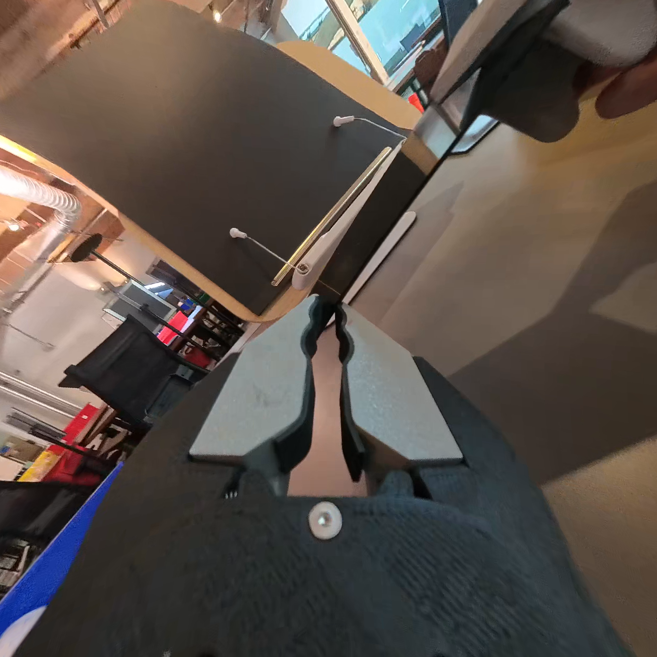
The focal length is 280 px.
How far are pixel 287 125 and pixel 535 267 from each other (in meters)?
0.31

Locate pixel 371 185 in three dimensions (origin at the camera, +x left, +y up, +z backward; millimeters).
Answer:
(-46, 152, -294)

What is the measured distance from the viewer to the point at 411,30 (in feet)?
15.12

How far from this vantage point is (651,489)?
0.10m

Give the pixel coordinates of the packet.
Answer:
(370, 234)

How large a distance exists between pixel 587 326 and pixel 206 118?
1.392 ft

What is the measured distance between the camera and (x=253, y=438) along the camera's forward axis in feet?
0.22

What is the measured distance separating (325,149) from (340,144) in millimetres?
20

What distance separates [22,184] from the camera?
9.221 feet

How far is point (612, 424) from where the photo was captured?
12.0cm

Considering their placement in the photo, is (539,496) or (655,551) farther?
(655,551)

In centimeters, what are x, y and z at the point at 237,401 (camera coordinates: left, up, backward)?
(2.6, -2.1, -7.8)

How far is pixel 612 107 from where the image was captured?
5.96 inches

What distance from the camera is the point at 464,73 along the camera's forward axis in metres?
0.11

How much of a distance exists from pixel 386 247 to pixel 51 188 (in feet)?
15.67

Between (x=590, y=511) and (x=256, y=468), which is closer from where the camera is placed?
(x=256, y=468)

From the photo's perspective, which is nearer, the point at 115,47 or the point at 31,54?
the point at 115,47

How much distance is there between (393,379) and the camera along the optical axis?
0.281 feet
